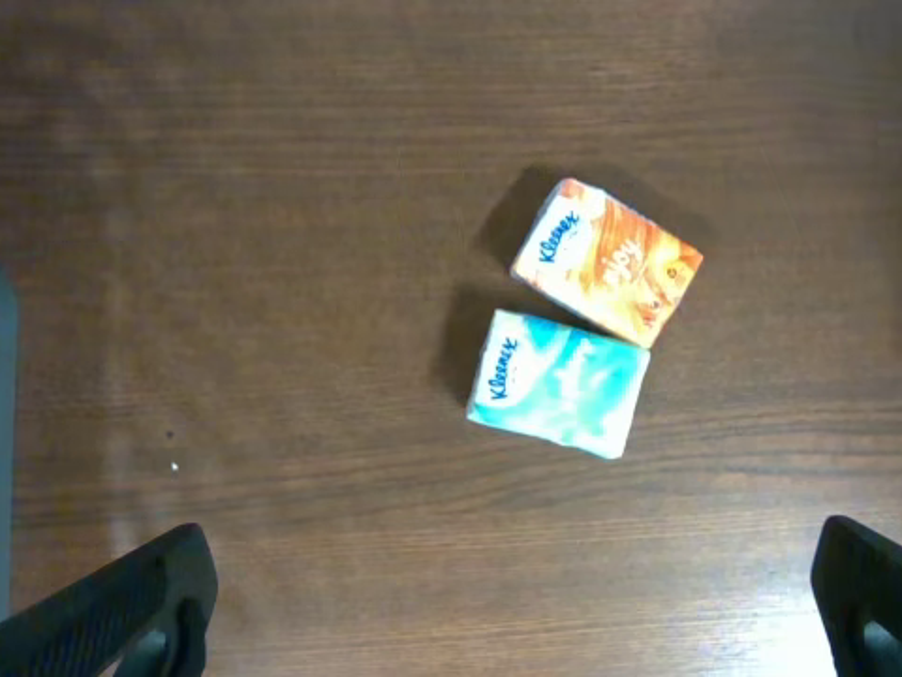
Quick one: in the image, is the teal pack near <560, 375> down or up from the orange pack near <602, 260>? -> down
I need to know whether the teal pack near <560, 375> is narrow enough for fingers that open to 0.09 m. Is it? -> Yep.
Without touching the camera, which way should the orange pack near <602, 260> be moved sideways so that it's centred horizontally in the frame? -> left
Is the width of the orange pack near <602, 260> smaller than 0.05 m? -> Nope.
